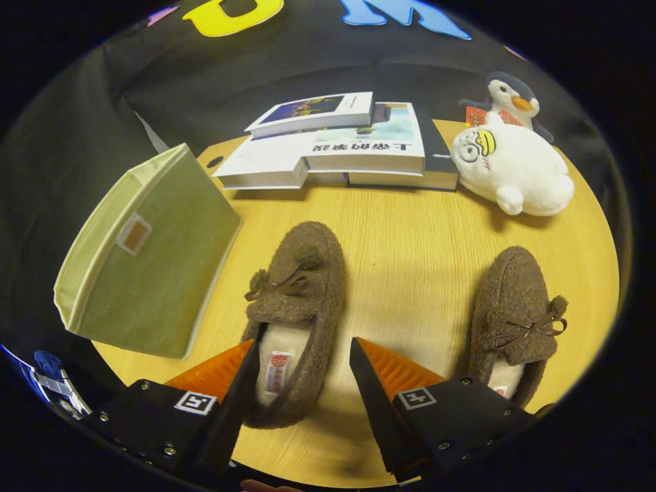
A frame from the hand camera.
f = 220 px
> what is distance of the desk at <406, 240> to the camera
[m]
The picture puts the desk at <406, 240> at a depth of 0.263 m.
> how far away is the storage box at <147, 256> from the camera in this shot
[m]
The z-distance from the camera to the storage box at <147, 256> is 0.178 m.
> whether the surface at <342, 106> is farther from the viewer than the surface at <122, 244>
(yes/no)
yes
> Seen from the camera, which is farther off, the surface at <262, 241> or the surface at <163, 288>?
Checking the surface at <262, 241> against the surface at <163, 288>, the farther from the camera turns out to be the surface at <262, 241>.
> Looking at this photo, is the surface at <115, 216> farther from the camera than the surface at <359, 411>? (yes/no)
yes
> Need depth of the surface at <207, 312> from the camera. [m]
Seen from the camera, the surface at <207, 312> lies at a depth of 0.267 m.
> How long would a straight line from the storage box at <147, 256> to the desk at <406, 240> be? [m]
Between the storage box at <147, 256> and the desk at <406, 240>, the distance is 0.297 m.
